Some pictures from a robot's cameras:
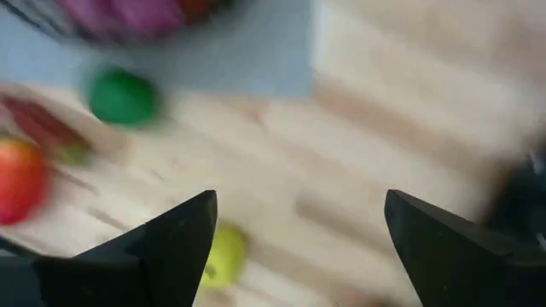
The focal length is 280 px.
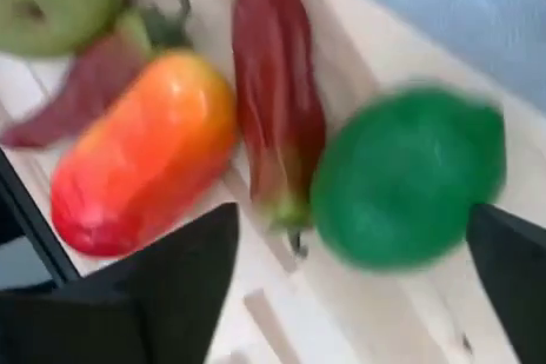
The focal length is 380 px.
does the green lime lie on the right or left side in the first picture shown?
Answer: left
